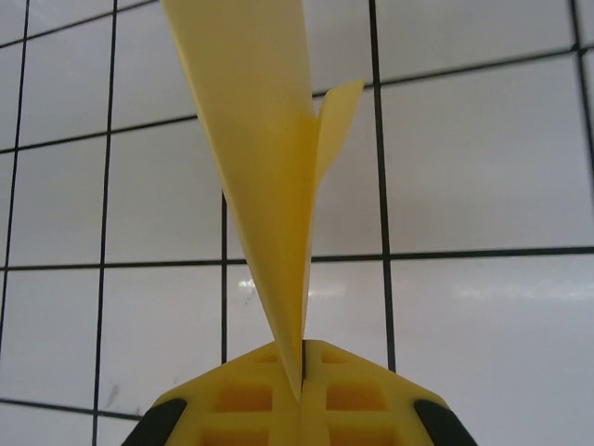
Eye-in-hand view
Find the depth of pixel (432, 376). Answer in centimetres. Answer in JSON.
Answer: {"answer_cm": 18.6}
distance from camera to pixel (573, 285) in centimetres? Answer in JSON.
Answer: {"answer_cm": 17.2}
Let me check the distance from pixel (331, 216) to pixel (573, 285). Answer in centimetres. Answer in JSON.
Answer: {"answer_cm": 12.3}
